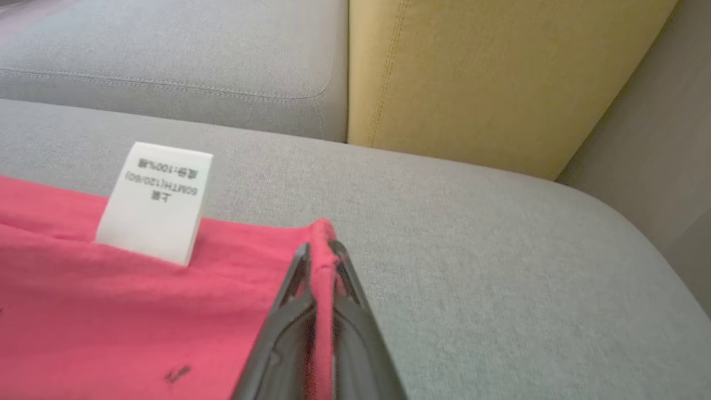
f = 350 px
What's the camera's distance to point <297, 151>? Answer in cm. Roughly 33.6 cm from the viewpoint.
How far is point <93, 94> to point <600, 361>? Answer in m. It's about 0.619 m.
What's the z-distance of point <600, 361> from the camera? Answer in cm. Approximately 21.6 cm.
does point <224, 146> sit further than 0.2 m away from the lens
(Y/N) Y
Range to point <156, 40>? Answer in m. It's about 0.509 m away.
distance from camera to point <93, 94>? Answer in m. About 0.458 m from the camera.
